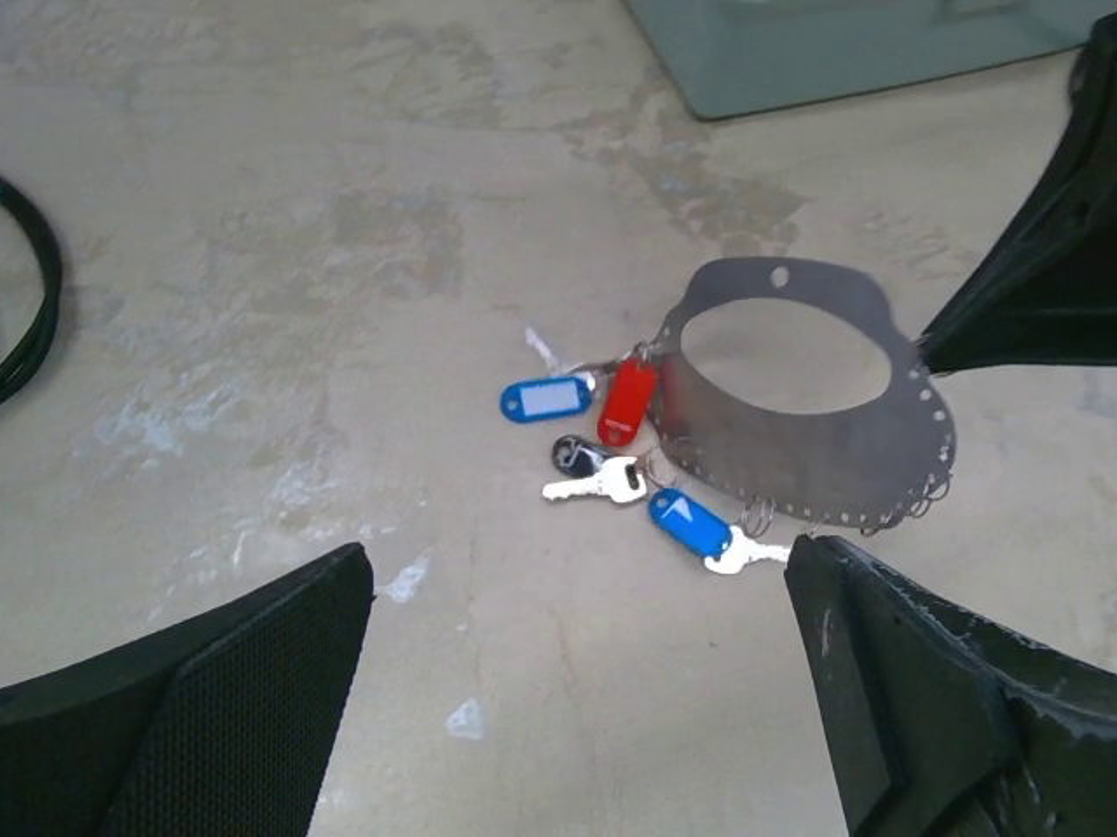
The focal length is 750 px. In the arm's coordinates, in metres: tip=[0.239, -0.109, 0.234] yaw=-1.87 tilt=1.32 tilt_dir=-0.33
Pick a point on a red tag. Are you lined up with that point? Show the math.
Red tag: pixel (625, 408)
Where the gripper would land if it went straight down: (547, 695)
Gap right in the picture ≈ 0.033 m
Gap up in the picture ≈ 0.141 m
Picture right, in the arm's axes = (cos(yaw), sin(yaw)) = (cos(-1.87), sin(-1.87)) = (-0.295, -0.956)
Picture up, in the arm's axes = (-sin(yaw), cos(yaw)) = (0.956, -0.295)
Move = gap right · picture right + gap up · picture up = 0.033 · (-0.295, -0.956) + 0.141 · (0.956, -0.295) = (0.125, -0.073) m
Goal = tip + move = (0.239, -0.109) + (0.125, -0.073) = (0.364, -0.182) m
Distance to move = √(0.125² + (-0.073)²) = 0.145 m
Lined up (within 0.02 m)? 0.145 ≥ 0.02, so no
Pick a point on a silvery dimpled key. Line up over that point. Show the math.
Silvery dimpled key: pixel (615, 483)
Where the gripper would land if it went straight down: (547, 695)
Gap right in the picture ≈ 0.029 m
Gap up in the picture ≈ 0.105 m
Picture right, in the arm's axes = (cos(yaw), sin(yaw)) = (cos(-1.87), sin(-1.87)) = (-0.295, -0.956)
Picture up, in the arm's axes = (-sin(yaw), cos(yaw)) = (0.956, -0.295)
Move = gap right · picture right + gap up · picture up = 0.029 · (-0.295, -0.956) + 0.105 · (0.956, -0.295) = (0.092, -0.059) m
Goal = tip + move = (0.239, -0.109) + (0.092, -0.059) = (0.331, -0.168) m
Distance to move = √(0.092² + (-0.059)²) = 0.109 m
Already lined up (within 0.02 m)? 0.109 ≥ 0.02, so no
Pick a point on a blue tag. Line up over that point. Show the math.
Blue tag: pixel (702, 532)
Where the gripper would land if it went straight down: (547, 695)
Gap right in the picture ≈ 0.073 m
Gap up in the picture ≈ 0.078 m
Picture right, in the arm's axes = (cos(yaw), sin(yaw)) = (cos(-1.87), sin(-1.87)) = (-0.295, -0.956)
Picture up, in the arm's axes = (-sin(yaw), cos(yaw)) = (0.956, -0.295)
Move = gap right · picture right + gap up · picture up = 0.073 · (-0.295, -0.956) + 0.078 · (0.956, -0.295) = (0.053, -0.093) m
Goal = tip + move = (0.239, -0.109) + (0.053, -0.093) = (0.292, -0.202) m
Distance to move = √(0.053² + (-0.093)²) = 0.107 m
Already lined up (within 0.02 m)? 0.107 ≥ 0.02, so no
